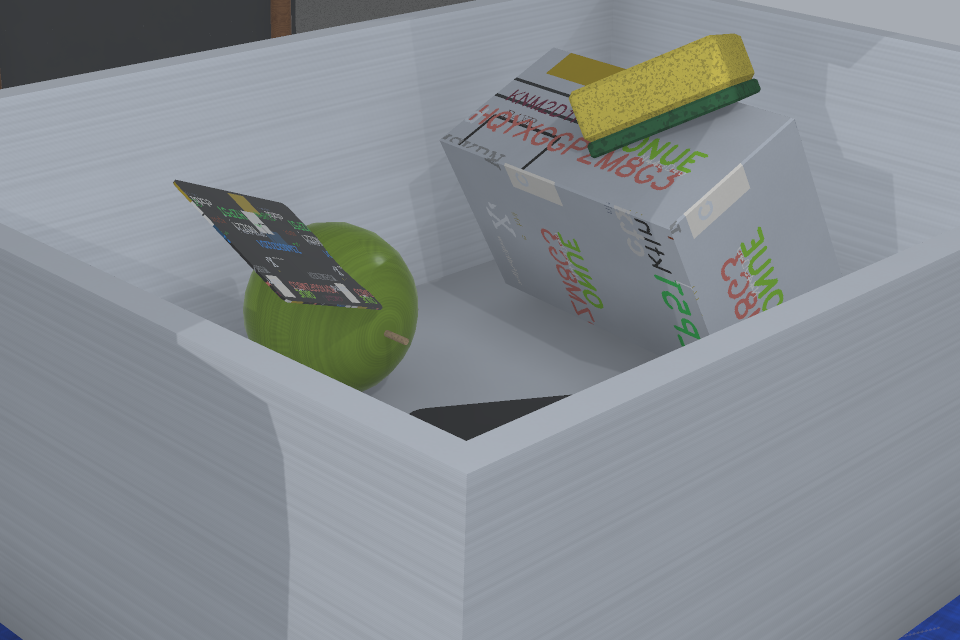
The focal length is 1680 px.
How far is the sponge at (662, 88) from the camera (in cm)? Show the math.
Real span: about 2.6 cm
Endpoints: (651, 59), (677, 125)
Span in pixels = sqrt((677 - 651)^2 + (125 - 59)^2) = 71 px
Distance from the camera = focal length * real span / span in pixels = 1680 * 2.6 / 71 = 61.5 cm
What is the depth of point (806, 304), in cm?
40.6
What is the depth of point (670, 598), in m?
0.389
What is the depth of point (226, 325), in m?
0.656
